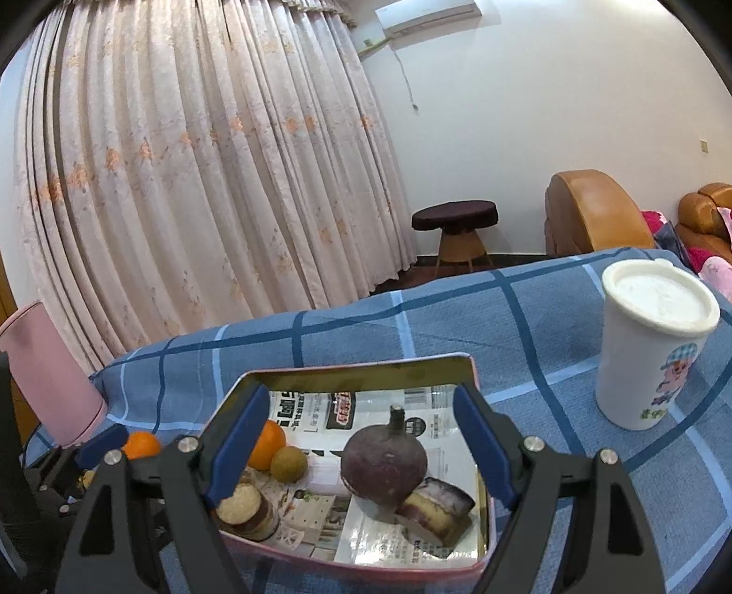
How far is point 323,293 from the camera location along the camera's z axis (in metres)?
1.627

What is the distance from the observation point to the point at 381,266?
7.265 feet

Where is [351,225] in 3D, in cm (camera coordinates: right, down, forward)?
(-9.5, -47.4, 187.5)

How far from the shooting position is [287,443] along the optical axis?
21.2 centimetres

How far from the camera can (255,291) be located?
1296 mm

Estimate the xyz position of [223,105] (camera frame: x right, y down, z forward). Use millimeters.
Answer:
(-662, -919, 1011)

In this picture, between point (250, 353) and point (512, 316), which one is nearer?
point (512, 316)

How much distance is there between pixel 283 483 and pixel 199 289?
3.677ft

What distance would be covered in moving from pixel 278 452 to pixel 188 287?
1.077 meters

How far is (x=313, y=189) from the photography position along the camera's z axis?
1.574 metres

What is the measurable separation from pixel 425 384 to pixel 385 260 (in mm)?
2052

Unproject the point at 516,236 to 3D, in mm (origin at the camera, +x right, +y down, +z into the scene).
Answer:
(1264, -519, 2151)

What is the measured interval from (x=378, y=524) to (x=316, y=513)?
0.043 meters

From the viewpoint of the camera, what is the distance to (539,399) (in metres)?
0.187

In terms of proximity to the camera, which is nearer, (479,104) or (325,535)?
(325,535)

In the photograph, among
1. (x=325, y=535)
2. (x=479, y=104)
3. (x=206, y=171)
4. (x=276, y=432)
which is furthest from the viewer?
(x=479, y=104)

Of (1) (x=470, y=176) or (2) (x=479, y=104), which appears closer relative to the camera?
(2) (x=479, y=104)

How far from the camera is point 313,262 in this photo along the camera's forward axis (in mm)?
1545

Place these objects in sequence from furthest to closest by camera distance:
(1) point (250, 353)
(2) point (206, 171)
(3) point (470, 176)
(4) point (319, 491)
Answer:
(3) point (470, 176) → (2) point (206, 171) → (1) point (250, 353) → (4) point (319, 491)

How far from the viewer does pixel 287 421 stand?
0.232 meters

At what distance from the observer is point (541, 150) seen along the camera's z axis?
5.535 ft

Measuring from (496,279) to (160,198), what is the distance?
3.925ft

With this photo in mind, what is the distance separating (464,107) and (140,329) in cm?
249.3
